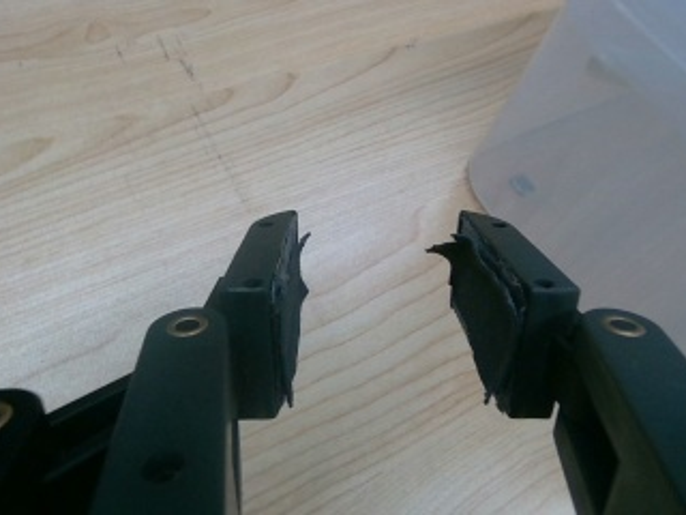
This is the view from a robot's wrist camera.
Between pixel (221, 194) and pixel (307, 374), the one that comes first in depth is pixel (307, 374).
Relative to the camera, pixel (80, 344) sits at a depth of 16.5 cm.
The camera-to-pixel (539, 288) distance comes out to 7.8 cm.
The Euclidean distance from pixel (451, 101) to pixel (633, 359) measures 21.0 cm.
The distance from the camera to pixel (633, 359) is 6.6 cm.
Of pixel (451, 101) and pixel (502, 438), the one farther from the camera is pixel (451, 101).
